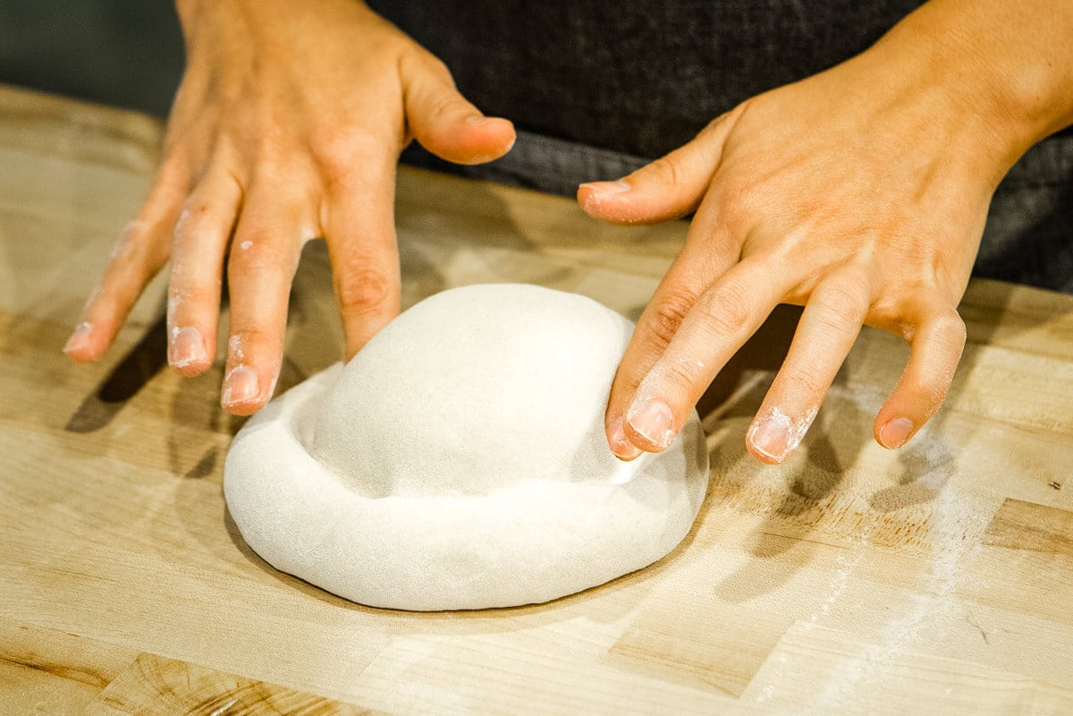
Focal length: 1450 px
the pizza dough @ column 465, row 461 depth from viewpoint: 43 centimeters
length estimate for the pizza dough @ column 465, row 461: 14 centimeters
